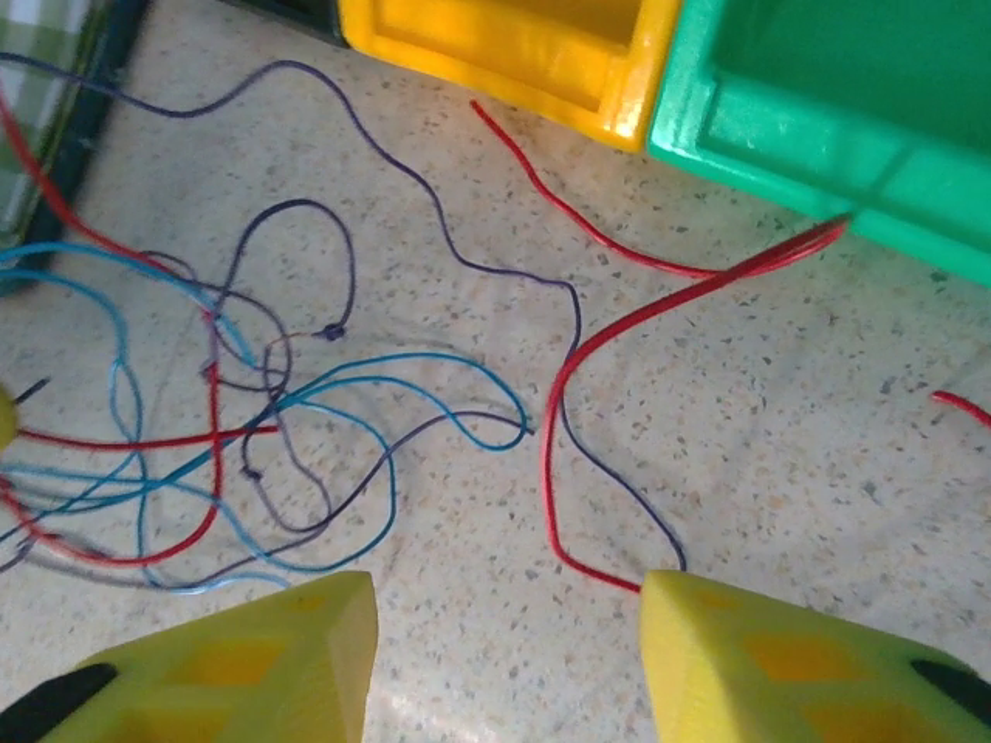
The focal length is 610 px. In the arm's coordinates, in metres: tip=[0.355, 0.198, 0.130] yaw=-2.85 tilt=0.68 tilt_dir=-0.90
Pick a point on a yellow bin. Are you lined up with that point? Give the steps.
Yellow bin: at (579, 62)
Spot straight below the gripper: (607, 532)
Offset right in the image: about 0.005 m (measured in the arm's xy plane; from this camera angle, the point appears left of the landing spot)
Offset up in the image: about 0.141 m
Image right, in the arm's axes = (cos(yaw), sin(yaw)) = (cos(-2.85), sin(-2.85)) = (-0.958, -0.287)
Image up, in the arm's axes = (-sin(yaw), cos(yaw)) = (0.287, -0.958)
Move = offset right * image right + offset up * image up = 0.005 * (-0.958, -0.287) + 0.141 * (0.287, -0.958) = (0.036, -0.137) m
New position = tip + move = (0.355, 0.198) + (0.036, -0.137) = (0.391, 0.061) m
Distance to move = sqrt(0.036^2 + (-0.137)^2) = 0.142 m
Lined up (within 0.02 m)? 0.142 >= 0.02, so no
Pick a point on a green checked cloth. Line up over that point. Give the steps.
Green checked cloth: at (53, 31)
Spot straight below the gripper: (607, 532)
Offset right in the image: about -0.263 m
Offset up in the image: about 0.243 m
Image right, in the arm's axes = (cos(yaw), sin(yaw)) = (cos(-2.85), sin(-2.85)) = (-0.958, -0.287)
Image up, in the arm's axes = (-sin(yaw), cos(yaw)) = (0.287, -0.958)
Move = offset right * image right + offset up * image up = -0.263 * (-0.958, -0.287) + 0.243 * (0.287, -0.958) = (0.322, -0.157) m
New position = tip + move = (0.355, 0.198) + (0.322, -0.157) = (0.677, 0.041) m
Distance to move = sqrt(0.322^2 + (-0.157)^2) = 0.358 m
Lined up before moving (within 0.02 m)? 0.358 >= 0.02, so no
